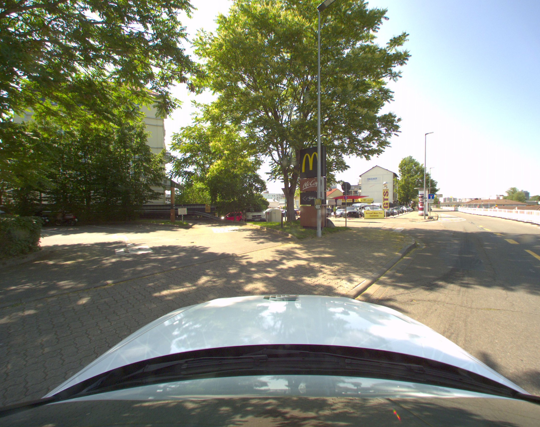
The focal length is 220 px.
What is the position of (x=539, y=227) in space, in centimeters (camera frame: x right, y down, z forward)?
(1772, 92, 1350)

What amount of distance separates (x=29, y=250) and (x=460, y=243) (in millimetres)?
14790

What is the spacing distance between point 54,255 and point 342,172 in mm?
12734

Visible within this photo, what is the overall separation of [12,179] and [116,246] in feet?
13.3

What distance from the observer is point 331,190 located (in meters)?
69.5

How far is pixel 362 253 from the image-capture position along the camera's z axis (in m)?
6.66

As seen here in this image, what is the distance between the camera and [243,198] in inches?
744

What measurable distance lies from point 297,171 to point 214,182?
8203mm

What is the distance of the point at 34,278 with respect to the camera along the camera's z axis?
425cm

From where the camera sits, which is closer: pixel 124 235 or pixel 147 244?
pixel 147 244

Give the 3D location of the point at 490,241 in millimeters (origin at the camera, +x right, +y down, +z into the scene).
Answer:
(9302, 1159, 8755)

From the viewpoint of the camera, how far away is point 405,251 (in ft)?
23.7

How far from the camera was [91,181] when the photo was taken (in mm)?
15902

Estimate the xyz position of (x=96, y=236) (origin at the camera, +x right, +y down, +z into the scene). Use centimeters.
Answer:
(-830, 110, 1075)

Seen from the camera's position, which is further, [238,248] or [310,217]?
[310,217]

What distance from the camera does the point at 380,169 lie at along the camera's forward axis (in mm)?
70847

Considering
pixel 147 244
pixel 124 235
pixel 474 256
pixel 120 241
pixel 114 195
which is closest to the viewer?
pixel 474 256

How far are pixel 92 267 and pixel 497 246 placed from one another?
12.6 m

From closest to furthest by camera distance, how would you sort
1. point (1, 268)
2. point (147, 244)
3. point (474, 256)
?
point (1, 268) → point (474, 256) → point (147, 244)

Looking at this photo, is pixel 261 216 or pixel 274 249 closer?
pixel 274 249

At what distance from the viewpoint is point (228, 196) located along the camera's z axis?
1918cm

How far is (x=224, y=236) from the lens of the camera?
33.4 ft

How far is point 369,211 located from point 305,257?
80.1 feet
